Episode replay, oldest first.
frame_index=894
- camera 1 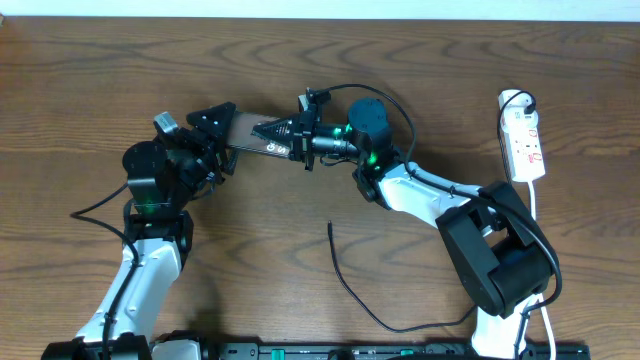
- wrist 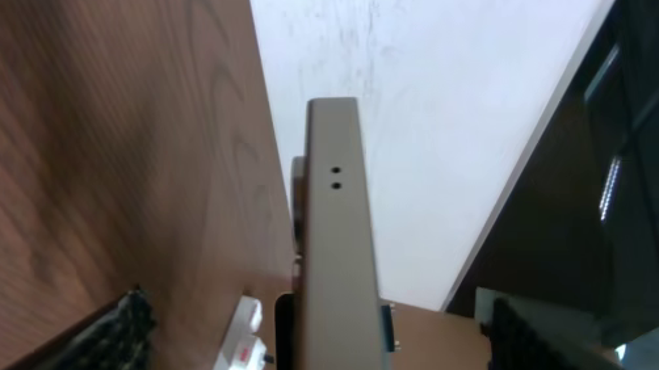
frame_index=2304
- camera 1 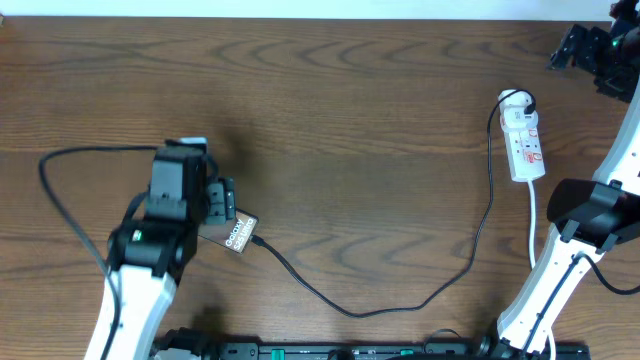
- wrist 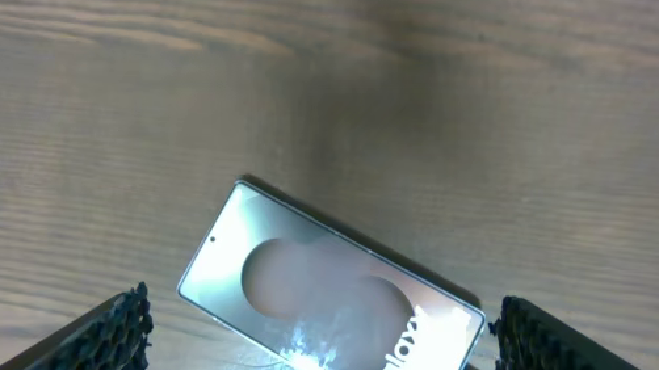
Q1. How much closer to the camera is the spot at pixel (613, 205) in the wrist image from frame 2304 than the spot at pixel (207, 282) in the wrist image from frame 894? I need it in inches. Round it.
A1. 12

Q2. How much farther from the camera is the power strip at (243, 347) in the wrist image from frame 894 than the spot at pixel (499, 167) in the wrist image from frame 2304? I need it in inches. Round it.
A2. 14

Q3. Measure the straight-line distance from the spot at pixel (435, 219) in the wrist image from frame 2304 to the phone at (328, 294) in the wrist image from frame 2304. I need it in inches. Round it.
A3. 3

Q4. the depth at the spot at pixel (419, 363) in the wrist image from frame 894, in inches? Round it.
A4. 38

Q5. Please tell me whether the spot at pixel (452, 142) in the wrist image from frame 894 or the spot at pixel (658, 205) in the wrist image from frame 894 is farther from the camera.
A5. spot at pixel (658, 205) in the wrist image from frame 894

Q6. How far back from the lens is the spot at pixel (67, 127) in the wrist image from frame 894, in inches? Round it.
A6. 11

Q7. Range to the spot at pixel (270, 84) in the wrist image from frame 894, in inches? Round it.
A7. 23

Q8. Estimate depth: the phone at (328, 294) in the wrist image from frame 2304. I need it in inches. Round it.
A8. 10

